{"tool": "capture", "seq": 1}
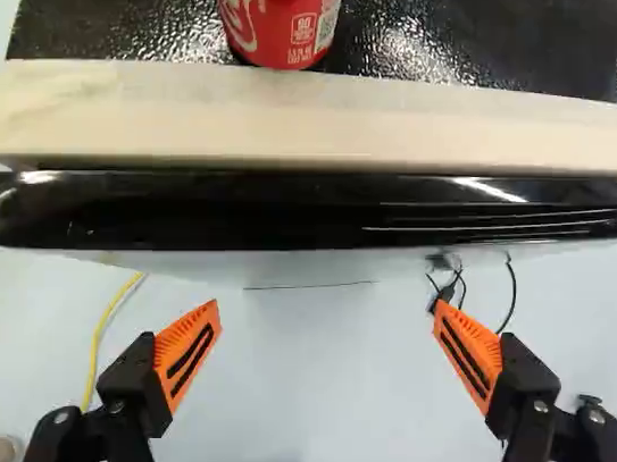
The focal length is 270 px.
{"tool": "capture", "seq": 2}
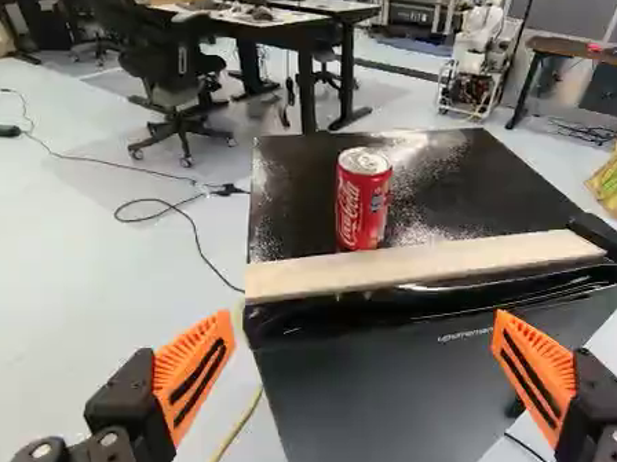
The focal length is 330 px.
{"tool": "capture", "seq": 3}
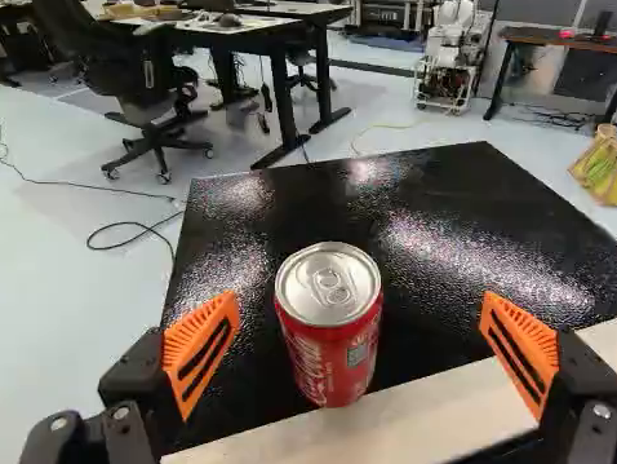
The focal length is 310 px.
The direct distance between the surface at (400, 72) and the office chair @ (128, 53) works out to 305.5 cm.
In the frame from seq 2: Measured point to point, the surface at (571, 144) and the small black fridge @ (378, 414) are 308.6 cm apart.
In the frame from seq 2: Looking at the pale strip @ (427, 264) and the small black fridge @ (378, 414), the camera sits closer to the pale strip.
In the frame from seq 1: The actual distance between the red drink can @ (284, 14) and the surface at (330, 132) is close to 5.4 cm.
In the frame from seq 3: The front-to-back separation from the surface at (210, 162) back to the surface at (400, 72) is 146.5 cm.
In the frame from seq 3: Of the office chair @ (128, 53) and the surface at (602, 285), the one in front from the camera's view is the surface at (602, 285).
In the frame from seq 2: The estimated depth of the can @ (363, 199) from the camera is 35.7 cm.
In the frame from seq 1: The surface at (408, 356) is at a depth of 90.8 cm.
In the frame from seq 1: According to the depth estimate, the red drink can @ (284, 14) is 12.7 cm from the camera.
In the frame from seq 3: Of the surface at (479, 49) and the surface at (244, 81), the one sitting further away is the surface at (244, 81).
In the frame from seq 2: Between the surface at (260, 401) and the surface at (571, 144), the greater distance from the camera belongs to the surface at (571, 144).
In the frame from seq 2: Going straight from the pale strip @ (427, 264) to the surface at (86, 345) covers 127.9 cm.
